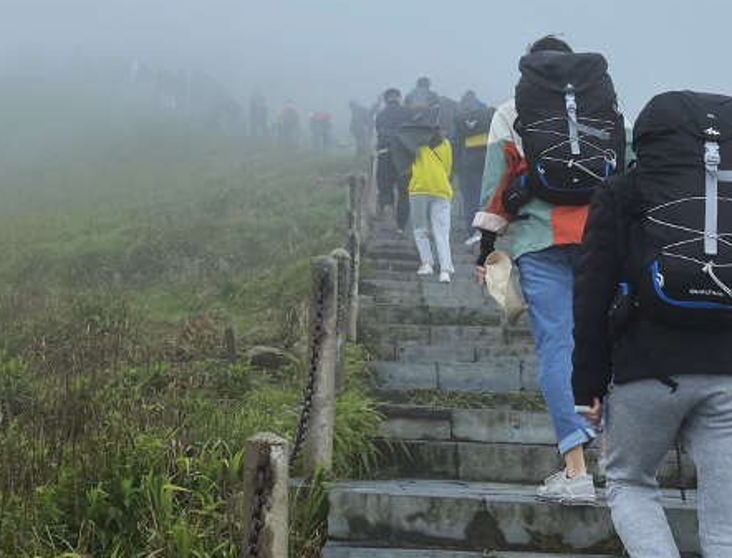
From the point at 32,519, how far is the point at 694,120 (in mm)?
3315

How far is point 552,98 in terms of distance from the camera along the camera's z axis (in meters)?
4.52

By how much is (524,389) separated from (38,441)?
393 centimetres

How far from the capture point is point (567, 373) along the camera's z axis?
4571 millimetres

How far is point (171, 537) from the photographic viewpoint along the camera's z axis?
13.4ft

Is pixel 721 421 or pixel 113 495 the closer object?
pixel 721 421

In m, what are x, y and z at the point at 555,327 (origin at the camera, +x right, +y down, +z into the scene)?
(0.95, 0.24, 4.63)

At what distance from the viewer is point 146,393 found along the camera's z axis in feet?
22.5

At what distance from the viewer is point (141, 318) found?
10.2m

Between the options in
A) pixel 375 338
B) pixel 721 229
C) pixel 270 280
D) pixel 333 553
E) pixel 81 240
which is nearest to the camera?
pixel 721 229

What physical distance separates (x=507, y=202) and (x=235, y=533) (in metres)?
2.15

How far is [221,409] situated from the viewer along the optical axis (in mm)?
6308

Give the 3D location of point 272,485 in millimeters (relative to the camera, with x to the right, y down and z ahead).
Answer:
(-294, 640, 2770)

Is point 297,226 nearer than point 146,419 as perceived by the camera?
No

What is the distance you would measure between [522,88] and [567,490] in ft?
6.66

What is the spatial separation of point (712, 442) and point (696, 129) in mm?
1078

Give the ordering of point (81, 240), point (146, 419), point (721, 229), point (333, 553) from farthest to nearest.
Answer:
point (81, 240) → point (146, 419) → point (333, 553) → point (721, 229)

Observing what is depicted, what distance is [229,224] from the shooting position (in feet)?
58.7

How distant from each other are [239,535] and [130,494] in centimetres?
62

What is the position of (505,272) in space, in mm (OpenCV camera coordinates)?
(742, -40, 4863)

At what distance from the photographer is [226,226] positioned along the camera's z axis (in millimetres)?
17716

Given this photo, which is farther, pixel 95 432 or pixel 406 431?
pixel 406 431

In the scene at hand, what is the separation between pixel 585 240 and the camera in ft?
11.1
